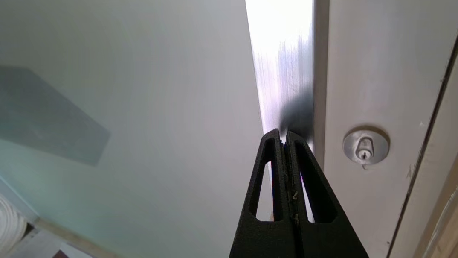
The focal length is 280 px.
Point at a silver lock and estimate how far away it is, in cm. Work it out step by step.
Location: (365, 145)
Endpoints: (343, 145), (389, 145)
Size in the image = 389 − 343 = 46 px
Actual size ≈ 4.8 cm
Depth = focal length × actual size ÷ size in the image = 280 × 4.8 ÷ 46 = 29.2 cm
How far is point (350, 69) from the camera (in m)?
0.26
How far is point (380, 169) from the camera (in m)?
0.32
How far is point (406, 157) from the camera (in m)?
0.30
